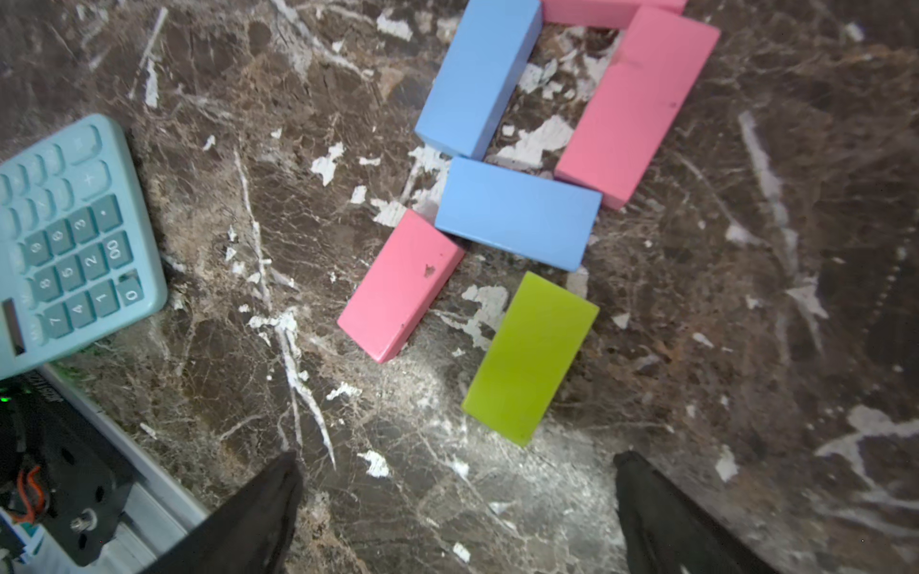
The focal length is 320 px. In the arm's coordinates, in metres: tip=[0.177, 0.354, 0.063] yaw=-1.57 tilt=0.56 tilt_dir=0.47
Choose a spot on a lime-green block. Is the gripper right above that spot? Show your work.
Lime-green block: pixel (547, 324)
Going straight down, the gripper lands at: (482, 424)
Gap right in the picture ≈ 0.025 m
Gap up in the picture ≈ 0.039 m
Picture right, in the arm's axes = (cos(yaw), sin(yaw)) = (cos(-1.57), sin(-1.57)) = (0.001, -1.000)
Picture up, in the arm's axes = (-sin(yaw), cos(yaw)) = (1.000, 0.001)
Move = gap right × picture right + gap up × picture up = 0.025 × (0.001, -1.000) + 0.039 × (1.000, 0.001) = (0.039, -0.025) m
Goal = tip + move = (0.177, 0.354) + (0.039, -0.025) = (0.216, 0.329) m
Distance to move = √(0.039² + (-0.025)²) = 0.046 m
Lined up (within 0.02 m)? 0.046 ≥ 0.02, so no
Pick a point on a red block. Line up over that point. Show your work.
Red block: pixel (419, 258)
Going straight down, the gripper lands at: (482, 424)
Gap right in the picture ≈ -0.028 m
Gap up in the picture ≈ 0.064 m
Picture right, in the arm's axes = (cos(yaw), sin(yaw)) = (cos(-1.57), sin(-1.57)) = (0.001, -1.000)
Picture up, in the arm's axes = (-sin(yaw), cos(yaw)) = (1.000, 0.001)
Move = gap right × picture right + gap up × picture up = -0.028 × (0.001, -1.000) + 0.064 × (1.000, 0.001) = (0.064, 0.028) m
Goal = tip + move = (0.177, 0.354) + (0.064, 0.028) = (0.241, 0.382) m
Distance to move = √(0.064² + 0.028²) = 0.070 m
Lined up before the move (within 0.02 m)? 0.070 ≥ 0.02, so no
